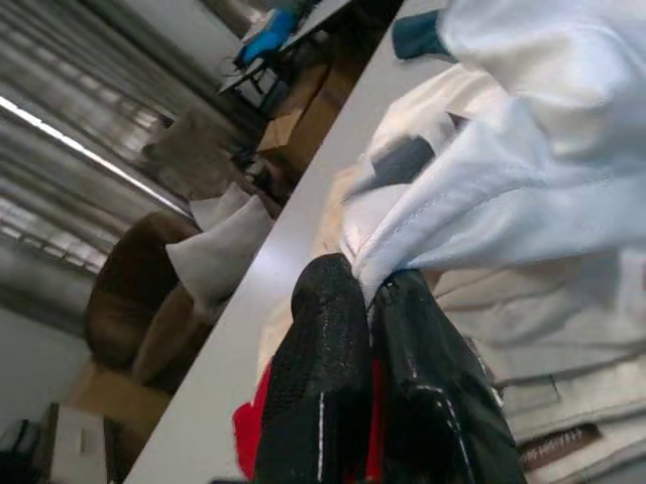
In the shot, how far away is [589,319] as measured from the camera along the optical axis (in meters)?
0.21

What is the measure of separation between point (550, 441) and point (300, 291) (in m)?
0.22

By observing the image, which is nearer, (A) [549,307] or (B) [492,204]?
(B) [492,204]

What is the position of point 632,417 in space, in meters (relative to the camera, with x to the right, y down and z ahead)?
(0.155, 0.089, 0.204)

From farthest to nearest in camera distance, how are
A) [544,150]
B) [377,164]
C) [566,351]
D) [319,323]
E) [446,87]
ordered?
[566,351] → [446,87] → [377,164] → [544,150] → [319,323]

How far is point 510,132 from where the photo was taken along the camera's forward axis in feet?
0.29

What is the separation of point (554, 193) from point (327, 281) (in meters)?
0.06

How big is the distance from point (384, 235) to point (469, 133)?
0.03 metres

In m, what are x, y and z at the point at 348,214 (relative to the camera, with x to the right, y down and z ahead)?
(0.006, -0.006, 0.095)

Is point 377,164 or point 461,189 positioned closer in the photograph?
point 461,189

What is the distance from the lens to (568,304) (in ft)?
0.73

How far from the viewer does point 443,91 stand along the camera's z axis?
171mm

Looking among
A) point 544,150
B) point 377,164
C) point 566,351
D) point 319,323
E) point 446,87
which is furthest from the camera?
point 566,351

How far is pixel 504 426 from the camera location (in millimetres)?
61

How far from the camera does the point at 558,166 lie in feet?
0.30

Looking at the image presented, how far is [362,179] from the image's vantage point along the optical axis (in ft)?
0.42

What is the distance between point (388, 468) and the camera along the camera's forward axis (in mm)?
66

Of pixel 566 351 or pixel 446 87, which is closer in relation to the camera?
pixel 446 87

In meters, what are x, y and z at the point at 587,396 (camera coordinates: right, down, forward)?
(0.136, 0.080, 0.209)

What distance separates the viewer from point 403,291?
0.245 ft

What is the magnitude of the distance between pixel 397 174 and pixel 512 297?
14.8cm

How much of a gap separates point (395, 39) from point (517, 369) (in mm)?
589
